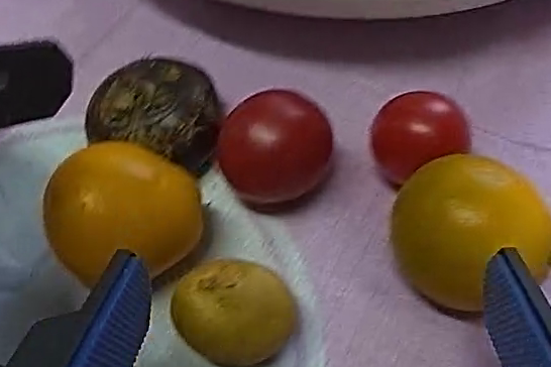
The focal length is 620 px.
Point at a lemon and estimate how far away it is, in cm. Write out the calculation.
Position in the image: (464, 208)
Edge pixels: (397, 264), (539, 194)
Size in the image = sqrt((539 - 397)**2 + (264 - 194)**2) = 158 px
Actual size ~ 3.8 cm
Distance = focal length * actual size / size in the image = 620 * 3.8 / 158 = 14.9 cm
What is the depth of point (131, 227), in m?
0.141
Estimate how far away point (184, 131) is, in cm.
17.1
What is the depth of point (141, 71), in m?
0.184
